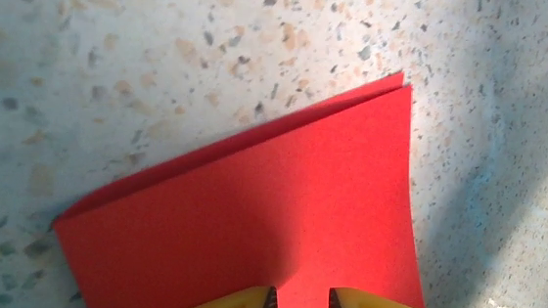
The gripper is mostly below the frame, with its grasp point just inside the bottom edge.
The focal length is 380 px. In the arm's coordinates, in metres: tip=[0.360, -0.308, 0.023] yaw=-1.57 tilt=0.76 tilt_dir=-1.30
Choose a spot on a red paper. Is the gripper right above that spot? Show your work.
Red paper: pixel (294, 204)
Where the gripper would land: (278, 288)
Gap right in the image ~ 0.005 m
Gap up in the image ~ 0.022 m
Image right, in the arm's axes = (cos(yaw), sin(yaw)) = (cos(-1.57), sin(-1.57)) = (0.001, -1.000)
Image up, in the arm's axes = (-sin(yaw), cos(yaw)) = (1.000, 0.001)
Move = gap right * image right + gap up * image up = 0.005 * (0.001, -1.000) + 0.022 * (1.000, 0.001) = (0.022, -0.005) m
Target = tip + move = (0.360, -0.308) + (0.022, -0.005) = (0.382, -0.313) m
Distance to move = sqrt(0.022**2 + (-0.005)**2) = 0.023 m
Lined up (within 0.02 m)? 0.023 >= 0.02, so no
